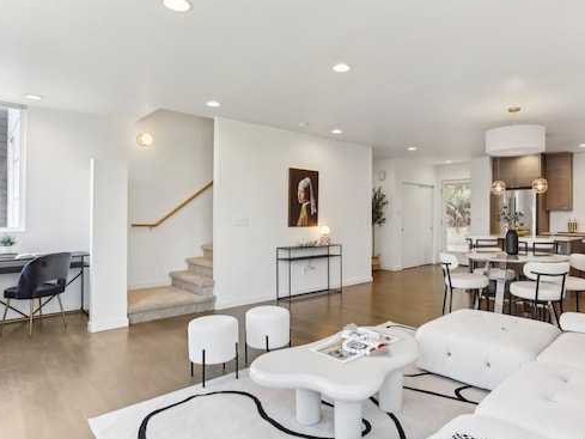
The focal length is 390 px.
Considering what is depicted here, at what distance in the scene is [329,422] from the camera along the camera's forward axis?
7.91 feet

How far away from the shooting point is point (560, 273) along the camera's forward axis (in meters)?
3.86

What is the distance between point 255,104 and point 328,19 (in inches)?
88.3

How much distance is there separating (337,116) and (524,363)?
377 cm

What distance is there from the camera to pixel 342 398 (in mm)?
1979

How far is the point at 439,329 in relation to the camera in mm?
3022

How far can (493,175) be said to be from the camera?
26.7 ft

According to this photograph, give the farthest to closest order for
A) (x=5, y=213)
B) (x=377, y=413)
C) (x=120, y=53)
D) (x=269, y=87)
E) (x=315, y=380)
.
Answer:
(x=5, y=213)
(x=269, y=87)
(x=120, y=53)
(x=377, y=413)
(x=315, y=380)

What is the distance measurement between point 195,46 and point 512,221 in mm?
7243

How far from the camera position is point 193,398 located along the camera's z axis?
9.20 feet

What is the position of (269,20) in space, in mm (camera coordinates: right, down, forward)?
(-145, -1348, 2704)

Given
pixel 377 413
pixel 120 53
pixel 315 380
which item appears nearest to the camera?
pixel 315 380

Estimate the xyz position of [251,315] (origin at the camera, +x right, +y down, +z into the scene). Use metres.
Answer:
(-0.33, 0.80, 3.29)

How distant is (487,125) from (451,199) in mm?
5011

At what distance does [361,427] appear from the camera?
2254 millimetres

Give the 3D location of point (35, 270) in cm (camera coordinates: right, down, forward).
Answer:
(-266, 54, 435)

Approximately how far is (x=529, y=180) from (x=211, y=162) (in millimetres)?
6194

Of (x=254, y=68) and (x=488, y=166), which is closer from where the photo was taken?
(x=254, y=68)

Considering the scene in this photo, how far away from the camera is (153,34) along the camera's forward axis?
297cm

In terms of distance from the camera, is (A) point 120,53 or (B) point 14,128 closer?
(A) point 120,53

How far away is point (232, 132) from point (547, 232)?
6.86 metres

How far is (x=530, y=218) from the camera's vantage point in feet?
25.3

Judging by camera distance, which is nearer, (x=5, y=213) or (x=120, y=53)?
(x=120, y=53)
